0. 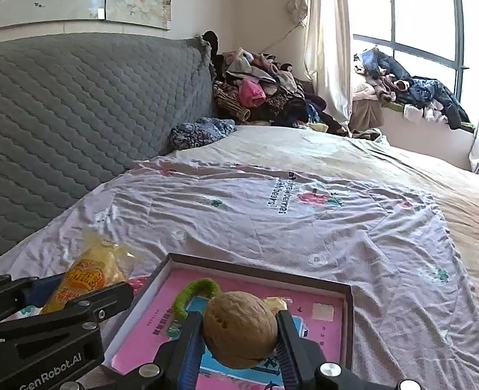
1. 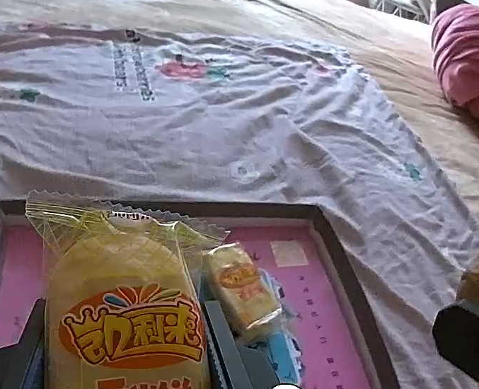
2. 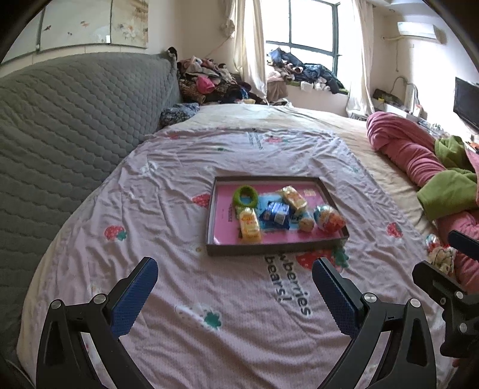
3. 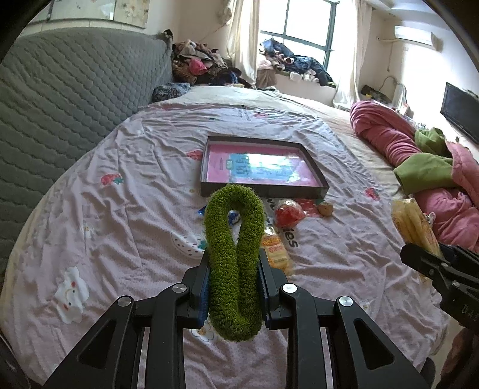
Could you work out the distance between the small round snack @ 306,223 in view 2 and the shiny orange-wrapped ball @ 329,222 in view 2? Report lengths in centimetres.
5.2
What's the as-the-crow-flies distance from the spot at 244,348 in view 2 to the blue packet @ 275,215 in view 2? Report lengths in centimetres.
27.5
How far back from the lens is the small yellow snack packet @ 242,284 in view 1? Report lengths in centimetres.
33.8
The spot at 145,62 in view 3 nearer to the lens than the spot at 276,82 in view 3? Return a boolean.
True
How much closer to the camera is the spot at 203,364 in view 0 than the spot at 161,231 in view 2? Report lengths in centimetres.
11.1
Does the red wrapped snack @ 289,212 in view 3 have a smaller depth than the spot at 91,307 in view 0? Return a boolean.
False
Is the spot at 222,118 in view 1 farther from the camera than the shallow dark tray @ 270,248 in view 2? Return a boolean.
True
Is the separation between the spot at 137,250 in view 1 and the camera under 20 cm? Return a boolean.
True
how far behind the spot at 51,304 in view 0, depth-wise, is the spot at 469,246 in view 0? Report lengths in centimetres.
36.9
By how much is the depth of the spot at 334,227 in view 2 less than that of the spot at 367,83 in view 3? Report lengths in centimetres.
171.7
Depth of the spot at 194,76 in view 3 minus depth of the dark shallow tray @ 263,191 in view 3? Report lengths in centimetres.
103.0
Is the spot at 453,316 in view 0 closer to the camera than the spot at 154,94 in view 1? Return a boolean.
True
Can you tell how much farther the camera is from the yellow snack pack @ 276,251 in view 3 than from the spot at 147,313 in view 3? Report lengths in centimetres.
20.1
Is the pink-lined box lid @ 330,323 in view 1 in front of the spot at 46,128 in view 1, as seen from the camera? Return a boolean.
True
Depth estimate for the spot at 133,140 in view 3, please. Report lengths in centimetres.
54.0
